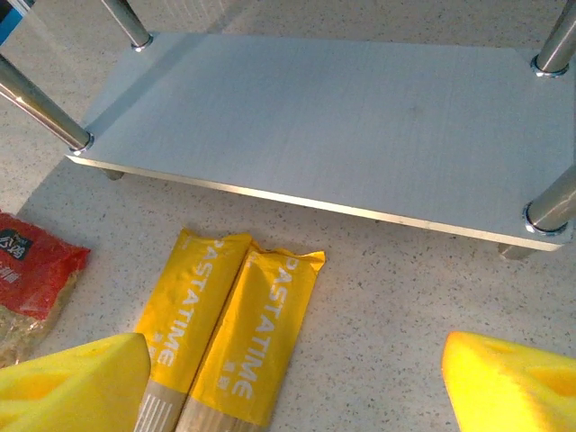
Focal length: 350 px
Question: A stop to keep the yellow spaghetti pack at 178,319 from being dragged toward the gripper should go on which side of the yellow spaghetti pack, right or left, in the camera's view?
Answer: right

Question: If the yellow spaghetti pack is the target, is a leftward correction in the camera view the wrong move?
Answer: no

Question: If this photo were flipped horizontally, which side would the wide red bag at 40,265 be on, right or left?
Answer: right

